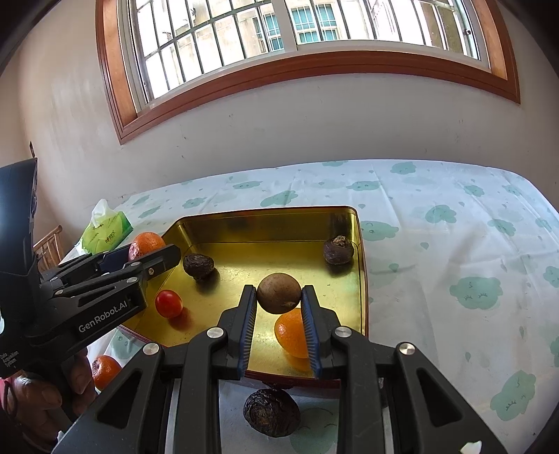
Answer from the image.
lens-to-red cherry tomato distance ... 19 cm
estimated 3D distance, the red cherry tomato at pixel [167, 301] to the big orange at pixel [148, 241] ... 7 cm
